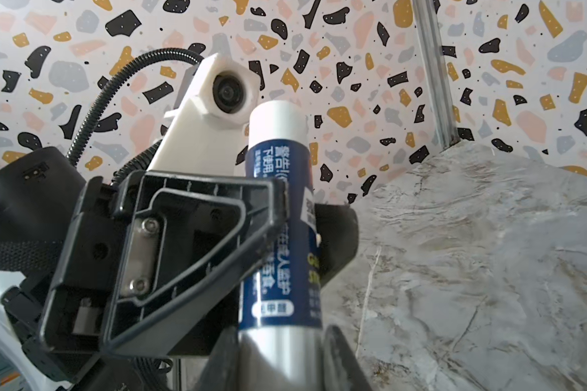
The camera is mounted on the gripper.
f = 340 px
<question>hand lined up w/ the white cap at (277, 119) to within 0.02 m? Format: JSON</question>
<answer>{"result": false}</answer>
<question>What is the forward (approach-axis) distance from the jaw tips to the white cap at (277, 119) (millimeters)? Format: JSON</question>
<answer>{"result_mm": 56}</answer>
